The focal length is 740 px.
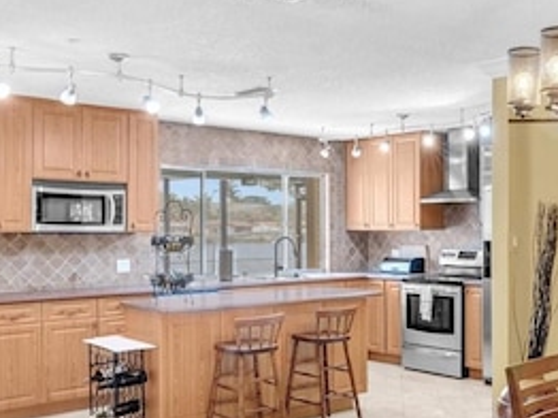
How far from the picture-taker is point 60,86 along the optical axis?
5.71m

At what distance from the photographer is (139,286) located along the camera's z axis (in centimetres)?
653

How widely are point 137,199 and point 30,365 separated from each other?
5.50 ft

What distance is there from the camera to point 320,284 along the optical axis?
22.9 feet

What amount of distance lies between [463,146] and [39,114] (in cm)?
376

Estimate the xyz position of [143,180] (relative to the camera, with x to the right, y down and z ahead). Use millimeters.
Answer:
(-1128, -231, 6640)

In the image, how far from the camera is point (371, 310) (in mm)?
7477

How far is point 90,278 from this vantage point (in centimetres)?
669

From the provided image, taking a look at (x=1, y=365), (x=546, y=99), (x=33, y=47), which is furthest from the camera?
(x=1, y=365)

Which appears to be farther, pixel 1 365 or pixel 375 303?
pixel 375 303

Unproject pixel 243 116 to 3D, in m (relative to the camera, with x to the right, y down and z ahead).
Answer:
(-0.28, -0.82, 6.79)

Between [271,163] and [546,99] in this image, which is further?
[271,163]

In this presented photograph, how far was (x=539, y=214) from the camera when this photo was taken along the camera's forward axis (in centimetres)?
437

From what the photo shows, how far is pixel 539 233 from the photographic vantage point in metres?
4.36

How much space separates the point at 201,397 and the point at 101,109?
2.72 metres

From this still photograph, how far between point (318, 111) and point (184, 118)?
4.13ft

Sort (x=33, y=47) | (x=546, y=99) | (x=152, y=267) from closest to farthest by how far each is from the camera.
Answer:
1. (x=546, y=99)
2. (x=33, y=47)
3. (x=152, y=267)

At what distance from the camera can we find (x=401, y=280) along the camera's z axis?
7211mm

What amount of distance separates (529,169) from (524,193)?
0.49 ft

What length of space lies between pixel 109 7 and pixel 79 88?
6.95ft

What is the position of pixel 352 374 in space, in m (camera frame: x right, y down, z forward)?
(0.53, 1.18, 5.16)

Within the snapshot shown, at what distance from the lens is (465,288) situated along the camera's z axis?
6.52 m

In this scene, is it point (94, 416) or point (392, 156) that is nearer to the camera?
point (94, 416)
